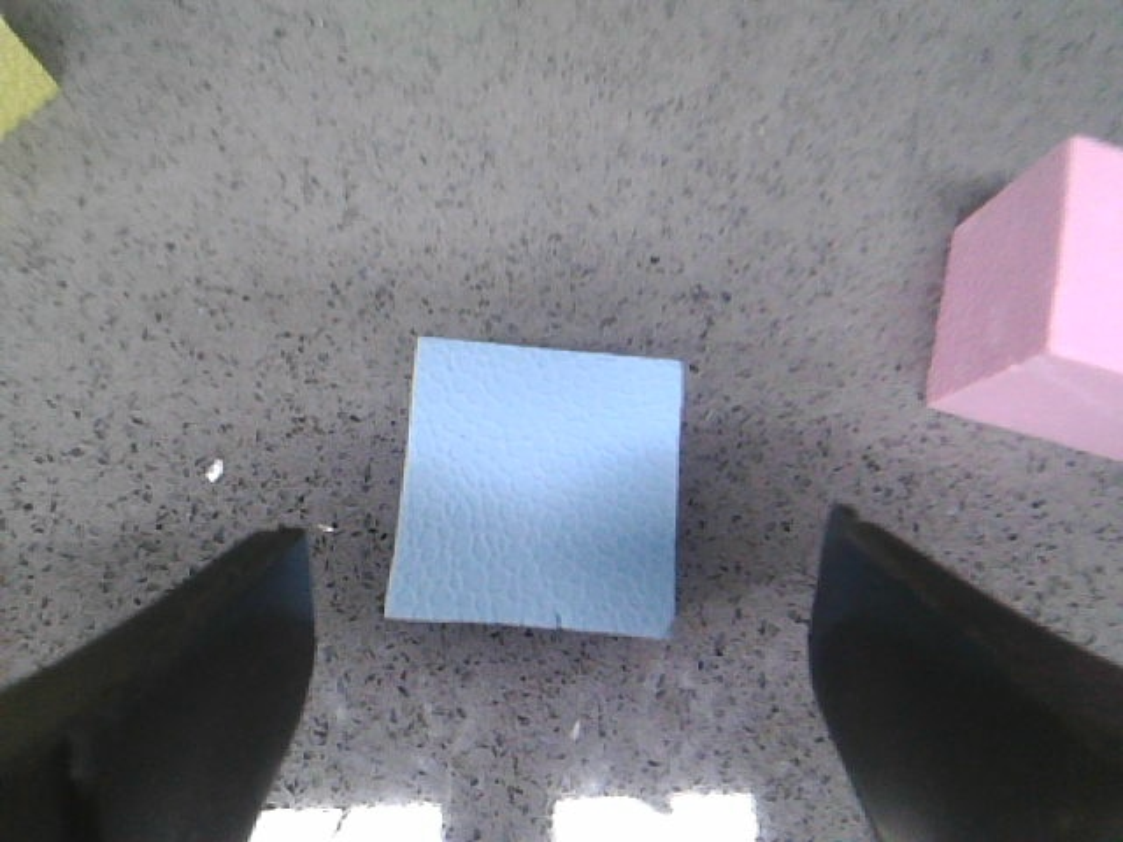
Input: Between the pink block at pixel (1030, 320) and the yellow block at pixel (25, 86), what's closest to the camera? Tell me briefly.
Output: Closer: the pink block
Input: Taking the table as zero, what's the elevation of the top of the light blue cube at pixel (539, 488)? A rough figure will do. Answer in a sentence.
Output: Its top is 61 mm up.
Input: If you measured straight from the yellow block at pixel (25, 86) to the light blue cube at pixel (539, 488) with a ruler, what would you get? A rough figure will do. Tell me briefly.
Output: Roughly 200 mm.
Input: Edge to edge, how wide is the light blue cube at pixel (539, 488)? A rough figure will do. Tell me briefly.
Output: 58 mm or so.
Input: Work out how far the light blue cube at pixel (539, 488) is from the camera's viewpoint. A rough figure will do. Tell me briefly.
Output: 183 mm or so.
